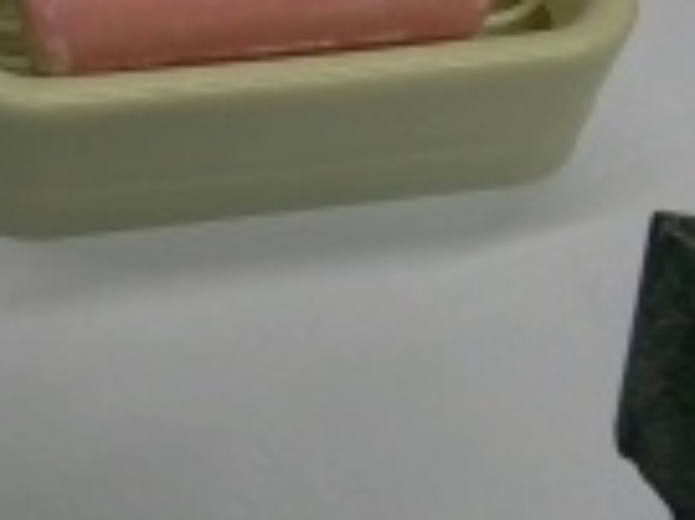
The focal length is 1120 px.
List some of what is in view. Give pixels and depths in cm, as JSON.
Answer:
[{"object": "pale yellow-green soap dish", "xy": [275, 131], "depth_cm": 18.0}]

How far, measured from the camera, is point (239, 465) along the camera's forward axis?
173 millimetres

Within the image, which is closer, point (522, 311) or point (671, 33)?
point (522, 311)

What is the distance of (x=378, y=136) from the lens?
189 millimetres

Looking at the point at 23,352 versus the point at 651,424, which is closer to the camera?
the point at 651,424

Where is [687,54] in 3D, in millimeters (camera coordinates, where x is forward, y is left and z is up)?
(244, -66, 42)

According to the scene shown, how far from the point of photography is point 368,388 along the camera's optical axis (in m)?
0.18

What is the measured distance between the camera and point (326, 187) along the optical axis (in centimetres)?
19.6

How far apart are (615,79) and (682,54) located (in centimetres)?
1.8

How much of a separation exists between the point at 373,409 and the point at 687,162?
0.275ft

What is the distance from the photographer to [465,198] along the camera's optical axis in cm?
21.0

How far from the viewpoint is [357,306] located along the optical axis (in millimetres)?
193

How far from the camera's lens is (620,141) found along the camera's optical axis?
226mm

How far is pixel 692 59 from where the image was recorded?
0.796 ft

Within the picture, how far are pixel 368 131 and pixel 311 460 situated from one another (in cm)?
5.4

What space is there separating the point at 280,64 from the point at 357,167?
27 millimetres

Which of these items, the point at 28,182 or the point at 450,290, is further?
the point at 450,290

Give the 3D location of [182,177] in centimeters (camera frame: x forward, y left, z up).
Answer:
(18.2, 2.7, 1.3)
